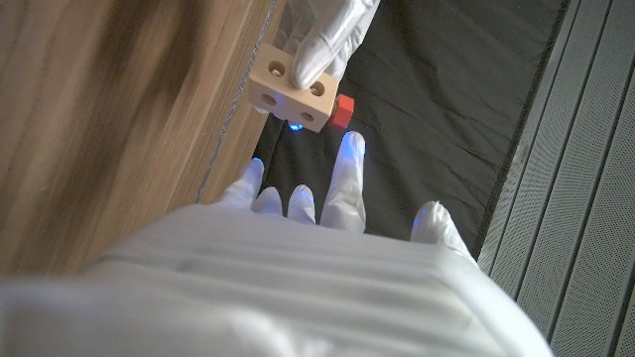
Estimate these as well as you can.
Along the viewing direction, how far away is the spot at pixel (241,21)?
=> 322 mm
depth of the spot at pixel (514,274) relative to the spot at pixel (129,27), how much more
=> 1076 mm
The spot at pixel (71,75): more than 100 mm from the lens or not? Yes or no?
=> yes
